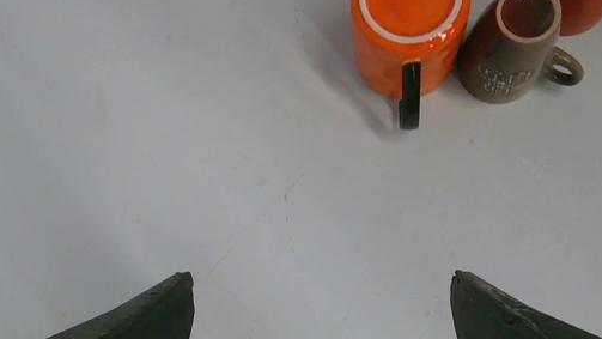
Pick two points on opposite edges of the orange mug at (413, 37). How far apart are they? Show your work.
Real span ≈ 7.6 cm
Endpoints: (353, 37), (462, 37)
Apparent span = 462 − 353 = 109 px
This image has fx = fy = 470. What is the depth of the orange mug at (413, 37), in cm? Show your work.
Depth = focal length × real span ÷ apparent span = 470 × 7.6 ÷ 109 = 32.8 cm
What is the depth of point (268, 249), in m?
0.40
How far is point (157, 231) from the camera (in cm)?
41.6
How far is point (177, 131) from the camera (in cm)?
42.0
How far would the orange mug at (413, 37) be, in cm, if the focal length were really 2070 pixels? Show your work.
Depth = focal length × real span ÷ apparent span = 2070 × 7.6 ÷ 109 = 144.3 cm
